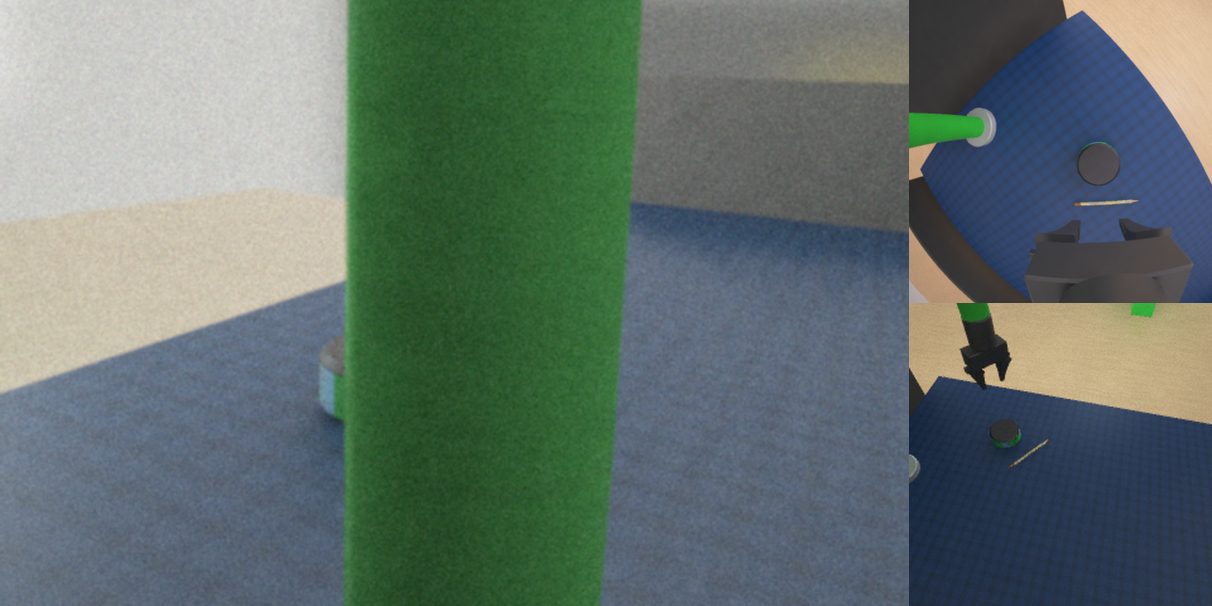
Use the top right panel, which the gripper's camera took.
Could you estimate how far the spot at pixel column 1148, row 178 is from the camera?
34.7cm.
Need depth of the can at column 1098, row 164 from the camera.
32.8cm.
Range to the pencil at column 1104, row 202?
36.3cm.
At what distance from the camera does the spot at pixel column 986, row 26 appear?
33.7cm.
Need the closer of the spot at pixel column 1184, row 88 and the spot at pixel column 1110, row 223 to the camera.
The spot at pixel column 1110, row 223.
